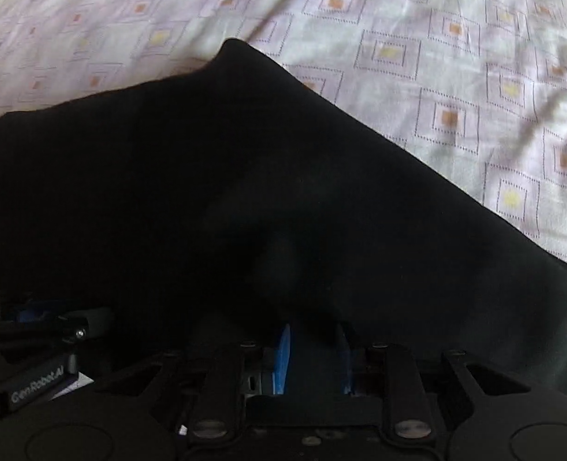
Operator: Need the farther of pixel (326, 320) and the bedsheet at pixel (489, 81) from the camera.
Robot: The bedsheet at pixel (489, 81).
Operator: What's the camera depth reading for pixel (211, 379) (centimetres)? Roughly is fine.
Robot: 7 centimeters.
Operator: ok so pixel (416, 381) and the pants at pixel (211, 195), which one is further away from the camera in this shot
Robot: The pants at pixel (211, 195).
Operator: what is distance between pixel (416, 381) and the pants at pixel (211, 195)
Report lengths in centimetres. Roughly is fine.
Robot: 12 centimeters.
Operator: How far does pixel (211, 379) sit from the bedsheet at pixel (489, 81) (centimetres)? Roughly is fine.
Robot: 22 centimeters.
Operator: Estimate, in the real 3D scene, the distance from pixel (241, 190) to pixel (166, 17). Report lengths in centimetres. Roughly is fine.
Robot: 18 centimeters.
